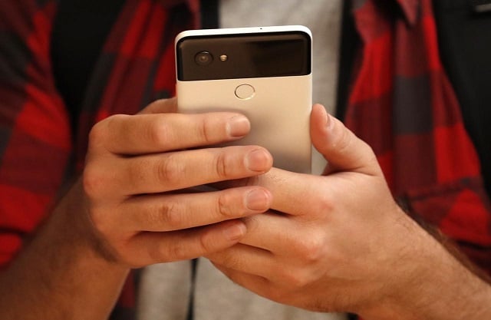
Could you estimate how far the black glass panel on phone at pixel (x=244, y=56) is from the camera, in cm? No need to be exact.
53 cm
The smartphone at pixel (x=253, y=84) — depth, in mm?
539 mm
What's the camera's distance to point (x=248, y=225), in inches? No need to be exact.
21 in
